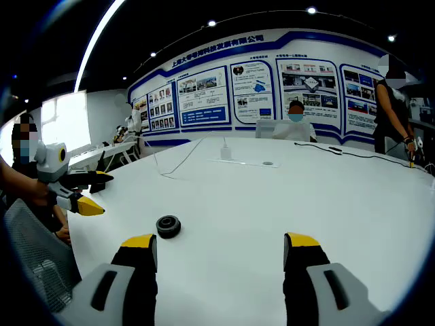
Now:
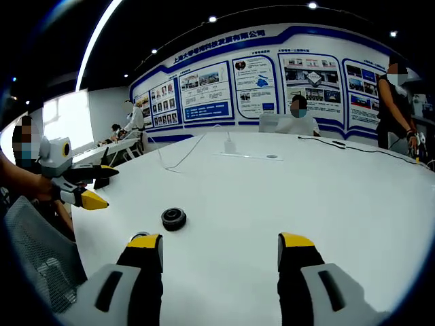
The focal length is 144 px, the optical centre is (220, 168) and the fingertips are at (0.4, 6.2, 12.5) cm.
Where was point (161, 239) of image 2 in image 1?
[155, 240]
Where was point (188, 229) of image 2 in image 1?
[184, 236]
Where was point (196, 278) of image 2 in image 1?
[193, 285]
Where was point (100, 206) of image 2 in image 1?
[96, 212]
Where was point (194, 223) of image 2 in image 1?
[190, 229]
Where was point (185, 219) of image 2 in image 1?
[180, 227]
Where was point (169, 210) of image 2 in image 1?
[164, 218]
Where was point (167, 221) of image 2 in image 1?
[162, 228]
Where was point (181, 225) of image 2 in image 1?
[176, 232]
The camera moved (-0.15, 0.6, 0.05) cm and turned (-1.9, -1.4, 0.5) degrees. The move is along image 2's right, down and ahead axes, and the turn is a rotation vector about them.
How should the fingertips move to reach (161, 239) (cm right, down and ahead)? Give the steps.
Same point in image 1: (155, 240)
Lens distortion: too large to triangulate
Depth by eye: about 9.3 cm
Right of the camera: about -4.5 cm
Down from the camera: about 5.4 cm
Offset = (right, down, depth) - fingertips = (-4.5, 5.4, 9.3) - (0.4, 6.2, 12.5) = (-4.9, -0.8, -3.2) cm
Between the fingers? maybe
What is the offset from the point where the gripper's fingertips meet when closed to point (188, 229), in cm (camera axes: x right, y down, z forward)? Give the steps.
Same point in image 1: (184, 236)
Lens distortion: small
With the camera's turn undone = (184, 236) rotated by (1.9, 1.4, -0.5) degrees = (189, 230)
Shift in x = 189 - 188 = 1 px, too small to triangulate
Depth by eye: about 21.5 cm
Right of the camera: about -5.1 cm
Down from the camera: about 9.9 cm
Offset = (right, down, depth) - fingertips = (-5.1, 9.9, 21.5) - (0.4, 6.2, 12.5) = (-5.5, 3.7, 9.0) cm
Between the fingers? no
